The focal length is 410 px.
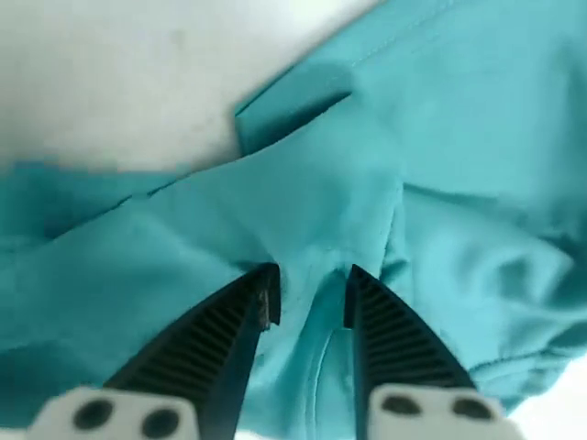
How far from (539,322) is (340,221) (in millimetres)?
83

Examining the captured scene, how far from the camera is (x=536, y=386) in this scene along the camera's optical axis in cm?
16.2

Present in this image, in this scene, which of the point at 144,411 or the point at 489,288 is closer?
the point at 144,411

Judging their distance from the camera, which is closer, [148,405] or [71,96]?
[148,405]

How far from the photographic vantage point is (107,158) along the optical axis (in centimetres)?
13.7

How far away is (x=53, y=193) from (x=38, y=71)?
0.04 meters

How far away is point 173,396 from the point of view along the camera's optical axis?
0.265 ft

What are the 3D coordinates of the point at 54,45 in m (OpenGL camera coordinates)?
(-0.072, 0.051, -0.121)

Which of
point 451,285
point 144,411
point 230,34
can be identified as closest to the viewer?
point 144,411

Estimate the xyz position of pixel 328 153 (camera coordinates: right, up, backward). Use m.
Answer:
(0.008, 0.020, -0.120)

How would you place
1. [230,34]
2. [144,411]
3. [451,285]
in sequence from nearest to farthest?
1. [144,411]
2. [230,34]
3. [451,285]

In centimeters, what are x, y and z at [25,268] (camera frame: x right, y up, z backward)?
(-9.2, -1.6, -13.8)

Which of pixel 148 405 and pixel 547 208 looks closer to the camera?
pixel 148 405

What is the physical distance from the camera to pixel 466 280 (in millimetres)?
142

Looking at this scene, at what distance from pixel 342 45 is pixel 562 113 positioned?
0.07 metres

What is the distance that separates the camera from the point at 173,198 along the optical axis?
0.13 m

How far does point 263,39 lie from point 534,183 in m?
0.09

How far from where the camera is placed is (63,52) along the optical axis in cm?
12.2

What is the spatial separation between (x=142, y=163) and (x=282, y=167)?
0.162ft

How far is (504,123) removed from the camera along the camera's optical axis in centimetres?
12.4

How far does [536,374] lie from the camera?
16.1cm

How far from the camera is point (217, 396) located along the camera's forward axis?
0.09 metres
